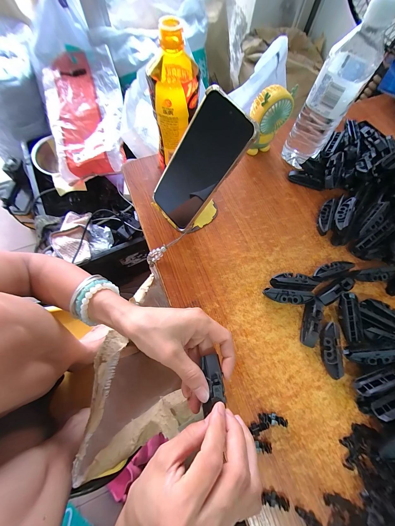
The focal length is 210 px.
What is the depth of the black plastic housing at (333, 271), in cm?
32.8
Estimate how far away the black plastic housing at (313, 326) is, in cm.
30.0
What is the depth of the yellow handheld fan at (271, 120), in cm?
37.6
